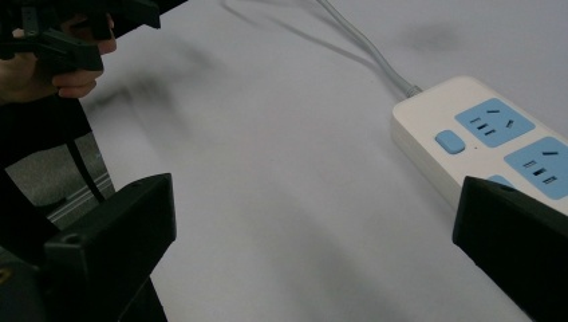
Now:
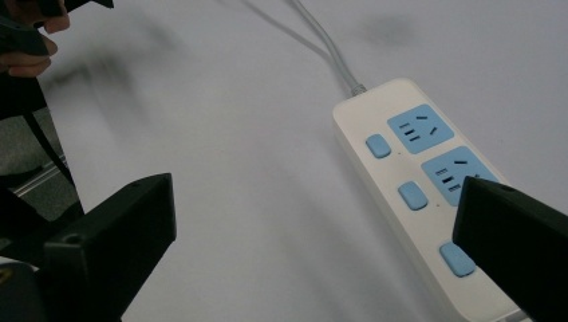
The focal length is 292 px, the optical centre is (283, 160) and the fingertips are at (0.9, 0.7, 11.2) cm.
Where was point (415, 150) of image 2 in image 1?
[494, 144]
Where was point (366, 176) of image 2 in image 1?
[439, 173]
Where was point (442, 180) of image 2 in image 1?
[533, 172]
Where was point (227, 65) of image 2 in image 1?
[267, 79]
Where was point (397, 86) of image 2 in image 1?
[458, 83]
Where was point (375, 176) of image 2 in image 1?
[453, 172]
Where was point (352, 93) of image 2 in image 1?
[408, 95]
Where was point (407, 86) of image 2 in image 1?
[470, 83]
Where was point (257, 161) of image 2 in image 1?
[310, 168]
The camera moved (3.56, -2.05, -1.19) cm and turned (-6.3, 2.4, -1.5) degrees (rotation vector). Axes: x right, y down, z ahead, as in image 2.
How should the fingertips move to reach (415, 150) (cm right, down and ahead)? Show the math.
In image 1: (494, 144)
Lens distortion: small
Corrected for the turn = (494, 144) rotated by (6.3, -2.4, 1.5) degrees = (479, 118)
Shift in x = 479 - 415 = 64 px
Pixels from centre = 479 - 283 = 196 px
Depth = (focal length * move right - pixels from centre * move ahead) / shift = (292 * 3.56 - 196 * (-1.19)) / 64 = (1039.52 - (-233.24)) / 64 = 1272.76 / 64 = 19.9 cm
Right of the camera = (x - centre x) * depth / focal length = (415 - 283) * 19.9 / 292 = 9.0 cm
Down from the camera = (y - centre y) * depth / focal length = (150 - 160) * 19.9 / 292 = -0.7 cm
From the fingertips = (right, down, depth) - fingertips = (9.0, -0.7, 19.9) - (0.9, 0.7, 11.2) = (8.1, -1.4, 8.7) cm
Would the fingertips close on that exact spot? no
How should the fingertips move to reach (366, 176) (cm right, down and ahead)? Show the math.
In image 1: (439, 173)
Lens distortion: small
Corrected for the turn = (439, 173) rotated by (6.3, -2.4, 1.5) degrees = (424, 145)
Shift in x = 424 - 366 = 58 px
Pixels from centre = 424 - 283 = 141 px
Depth = (focal length * move right - pixels from centre * move ahead) / shift = (292 * 3.56 - 141 * (-1.19)) / 58 = (1039.52 - (-167.79)) / 58 = 1207.31 / 58 = 20.8 cm
Right of the camera = (x - centre x) * depth / focal length = (366 - 283) * 20.8 / 292 = 5.9 cm
Down from the camera = (y - centre y) * depth / focal length = (176 - 160) * 20.8 / 292 = 1.1 cm
From the fingertips = (right, down, depth) - fingertips = (5.9, 1.1, 20.8) - (0.9, 0.7, 11.2) = (5.0, 0.4, 9.6) cm
Would the fingertips close on that exact spot? no
